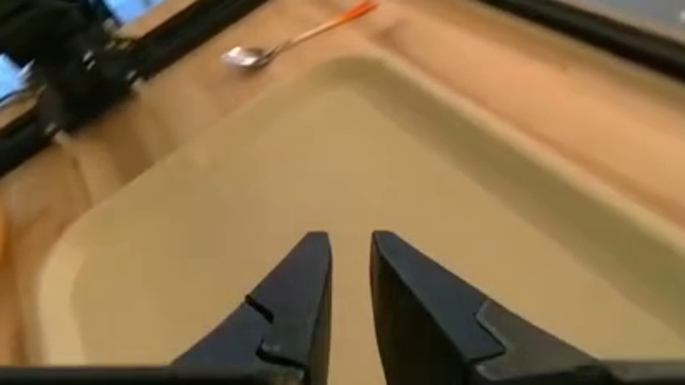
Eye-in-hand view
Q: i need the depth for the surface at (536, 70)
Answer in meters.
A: ~0.437 meters.
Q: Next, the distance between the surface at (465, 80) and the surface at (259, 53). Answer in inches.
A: ~9.2 inches.
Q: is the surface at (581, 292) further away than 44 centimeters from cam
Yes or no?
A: No.
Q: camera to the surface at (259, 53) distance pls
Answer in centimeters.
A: ~57.6 centimeters.
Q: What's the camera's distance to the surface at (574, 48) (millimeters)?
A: ~438 millimeters.
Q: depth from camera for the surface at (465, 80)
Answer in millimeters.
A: ~456 millimeters.
